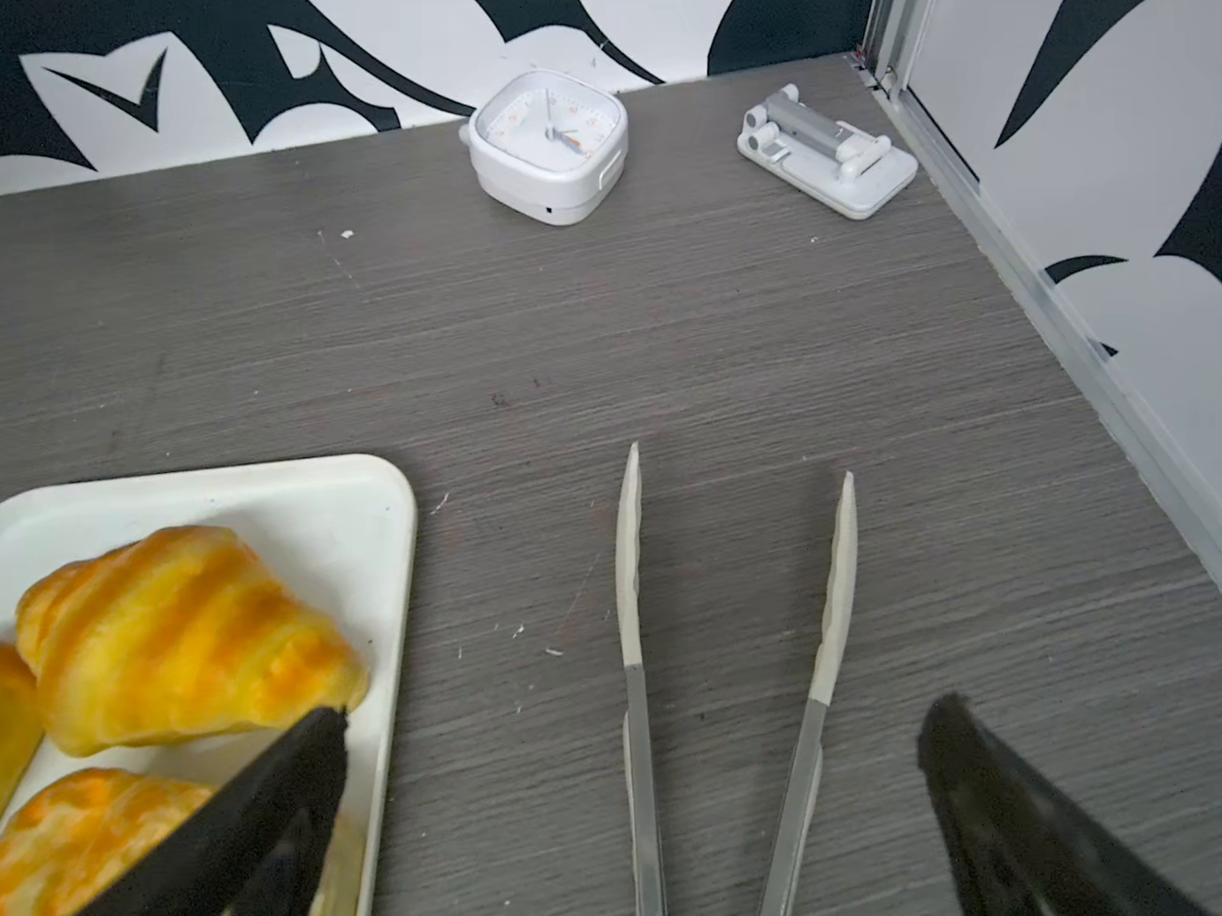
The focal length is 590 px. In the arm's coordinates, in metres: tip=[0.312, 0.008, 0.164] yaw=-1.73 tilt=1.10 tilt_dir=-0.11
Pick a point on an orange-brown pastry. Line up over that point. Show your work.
Orange-brown pastry: pixel (166, 640)
Where the gripper would land: (676, 805)
Gap right in the image ≈ -0.182 m
Gap up in the image ≈ 0.048 m
Image right, in the arm's axes = (cos(yaw), sin(yaw)) = (cos(-1.73), sin(-1.73)) = (-0.159, -0.987)
Image up, in the arm's axes = (-sin(yaw), cos(yaw)) = (0.987, -0.159)
Move = gap right × image right + gap up × image up = -0.182 × (-0.159, -0.987) + 0.048 × (0.987, -0.159) = (0.076, 0.172) m
Target = tip + move = (0.312, 0.008) + (0.076, 0.172) = (0.388, 0.180) m
Length of the move = √(0.076² + 0.172²) = 0.188 m
Lined up before moving (within 0.02 m)? 0.188 ≥ 0.02, so no
